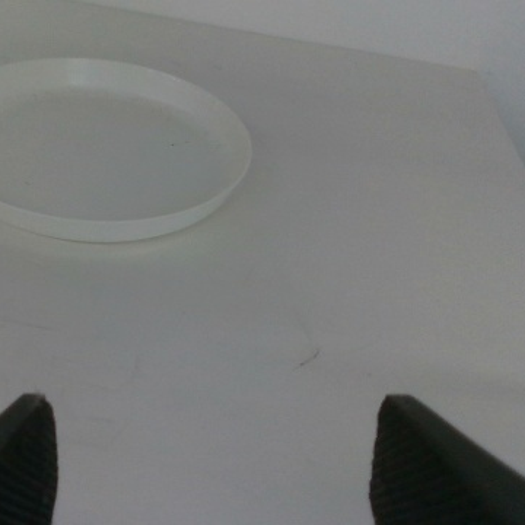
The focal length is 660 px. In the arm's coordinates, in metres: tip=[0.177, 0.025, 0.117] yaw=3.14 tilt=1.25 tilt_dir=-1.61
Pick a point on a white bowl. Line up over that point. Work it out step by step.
White bowl: pixel (88, 143)
Spot straight below the gripper: below the image
Offset right in the image ≈ -0.057 m
Offset up in the image ≈ 0.291 m
Image right, in the arm's axes = (cos(yaw), sin(yaw)) = (cos(3.14), sin(3.14)) = (-1.000, 0.002)
Image up, in the arm's axes = (-sin(yaw), cos(yaw)) = (-0.002, -1.000)
Move = offset right × image right + offset up × image up = -0.057 × (-1.000, 0.002) + 0.291 × (-0.002, -1.000) = (0.056, -0.291) m
Target = tip + move = (0.177, 0.025) + (0.056, -0.291) = (0.233, -0.266) m
Length of the move = √(0.056² + (-0.291)²) = 0.296 m
Lined up to begin with (within 0.02 m)? 0.296 ≥ 0.02, so no
